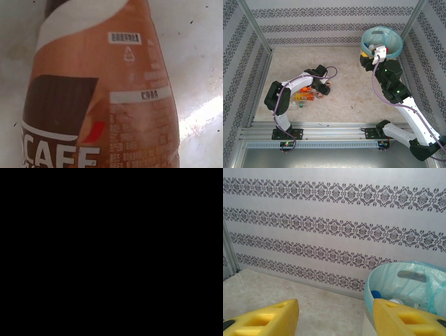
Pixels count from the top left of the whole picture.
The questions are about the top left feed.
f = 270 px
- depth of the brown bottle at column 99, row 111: 7.8 cm
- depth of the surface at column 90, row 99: 7.8 cm
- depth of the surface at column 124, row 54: 8.1 cm
